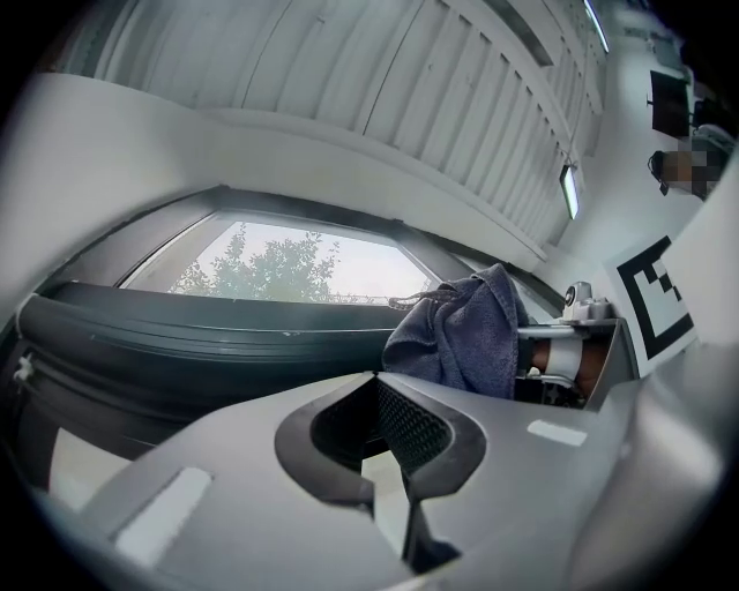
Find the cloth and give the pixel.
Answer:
(462, 336)

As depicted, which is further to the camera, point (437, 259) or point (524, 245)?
point (524, 245)

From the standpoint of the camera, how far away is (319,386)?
0.290 ft

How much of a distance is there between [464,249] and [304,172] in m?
1.249

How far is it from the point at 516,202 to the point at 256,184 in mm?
2380

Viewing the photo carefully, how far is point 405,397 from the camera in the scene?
0.259ft

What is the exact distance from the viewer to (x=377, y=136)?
34.03 inches

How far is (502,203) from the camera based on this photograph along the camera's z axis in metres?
1.461

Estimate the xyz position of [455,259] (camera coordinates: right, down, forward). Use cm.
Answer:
(31.2, -12.2, 60.4)

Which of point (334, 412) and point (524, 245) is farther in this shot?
point (524, 245)

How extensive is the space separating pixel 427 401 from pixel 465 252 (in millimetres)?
1482

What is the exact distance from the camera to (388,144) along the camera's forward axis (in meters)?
0.913

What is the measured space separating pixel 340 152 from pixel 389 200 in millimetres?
358

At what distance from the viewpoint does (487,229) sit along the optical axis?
4.211 feet

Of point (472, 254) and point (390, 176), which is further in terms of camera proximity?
point (472, 254)

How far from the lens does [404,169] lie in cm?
87.9

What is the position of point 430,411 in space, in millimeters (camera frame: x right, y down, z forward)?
(26, 53, 66)

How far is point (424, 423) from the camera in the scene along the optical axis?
67mm
